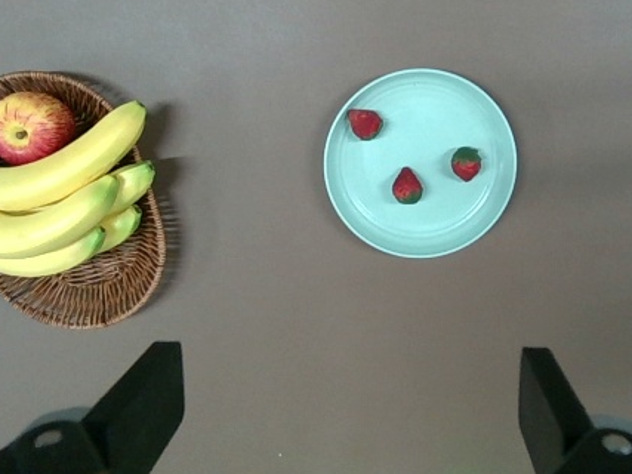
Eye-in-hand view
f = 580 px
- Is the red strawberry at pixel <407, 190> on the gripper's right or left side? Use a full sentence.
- In this image, the red strawberry at pixel <407, 190> sits on the gripper's right.
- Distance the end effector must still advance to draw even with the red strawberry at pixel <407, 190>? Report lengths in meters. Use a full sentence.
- Looking down the gripper's axis, the fingertips are behind the red strawberry at pixel <407, 190> by 0.426 m.
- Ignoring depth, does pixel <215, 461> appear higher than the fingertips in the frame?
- No.
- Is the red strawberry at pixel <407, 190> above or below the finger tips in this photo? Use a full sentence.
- In the photo, the red strawberry at pixel <407, 190> is above the finger tips.
